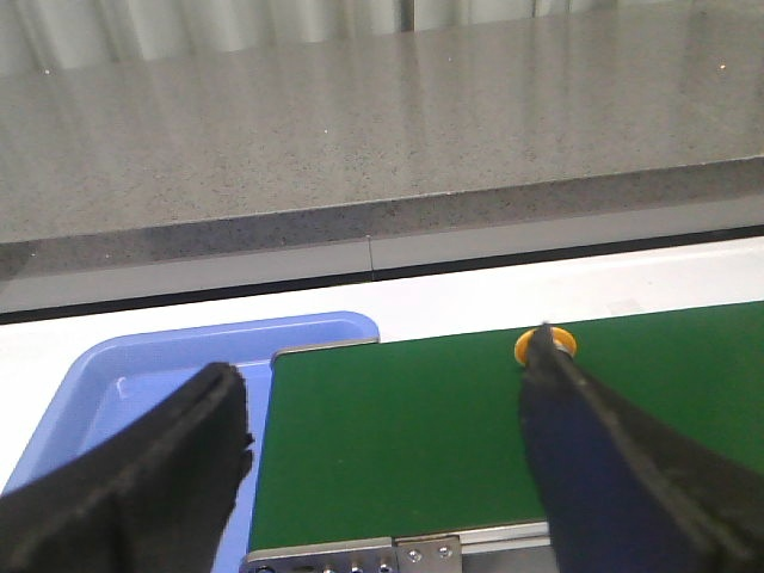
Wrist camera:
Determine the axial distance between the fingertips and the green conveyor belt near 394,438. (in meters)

0.201

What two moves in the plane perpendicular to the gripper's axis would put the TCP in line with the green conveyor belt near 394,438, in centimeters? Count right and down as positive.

1.0, 15.4

